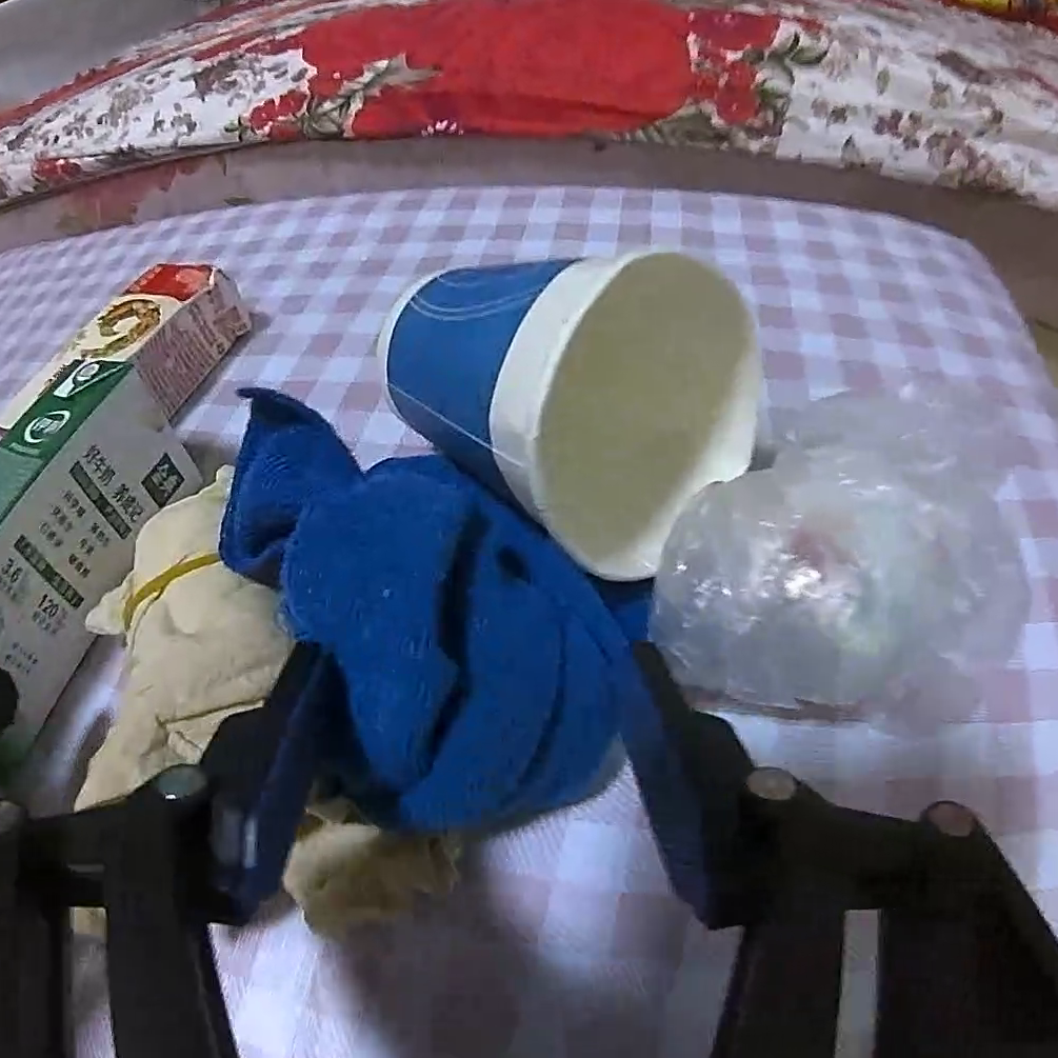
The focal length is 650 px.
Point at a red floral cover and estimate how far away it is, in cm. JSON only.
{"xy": [812, 65], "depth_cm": 25.8}
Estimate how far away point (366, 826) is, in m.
0.116
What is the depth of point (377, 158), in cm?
35.3
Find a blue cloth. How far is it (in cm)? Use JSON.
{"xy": [473, 645], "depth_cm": 11.2}
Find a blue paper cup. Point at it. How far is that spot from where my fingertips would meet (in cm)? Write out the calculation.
Where the fingertips would meet: pixel (476, 667), depth ≈ 12.9 cm
Blue paper cup: pixel (590, 388), depth ≈ 11.3 cm
Ahead = object depth - fingertip depth = 11.3 - 12.9 = -1.6 cm
Right of the fingertips ≈ 2.0 cm
Down from the fingertips ≈ -5.4 cm
Straight-line distance = sqrt(ahead^2 + right^2 + down^2) = sqrt((-1.6)^2 + 2.0^2 + (-5.4)^2) = 6.0 cm
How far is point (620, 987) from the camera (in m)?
0.097
